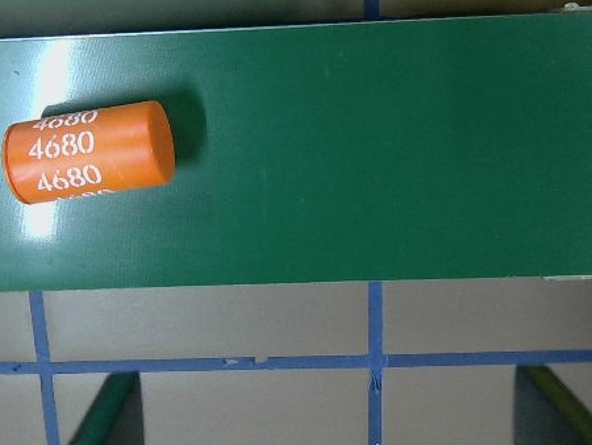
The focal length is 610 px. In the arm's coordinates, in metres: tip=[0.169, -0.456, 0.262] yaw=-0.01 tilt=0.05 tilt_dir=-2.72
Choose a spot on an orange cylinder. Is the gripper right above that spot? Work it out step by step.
Orange cylinder: at (105, 150)
Where the gripper would land: (317, 221)
Offset right in the image ≈ -0.111 m
Offset up in the image ≈ 0.046 m
Image right, in the arm's axes = (cos(yaw), sin(yaw)) = (cos(-0.01), sin(-0.01)) = (1.000, -0.010)
Image up, in the arm's axes = (-sin(yaw), cos(yaw)) = (0.010, 1.000)
Move = offset right × image right + offset up × image up = -0.111 × (1.000, -0.010) + 0.046 × (0.010, 1.000) = (-0.111, 0.047) m
Goal = tip + move = (0.169, -0.456) + (-0.111, 0.047) = (0.058, -0.409) m
Length of the move = √((-0.111)² + 0.047²) = 0.121 m
Lined up (within 0.02 m)? 0.121 ≥ 0.02, so no
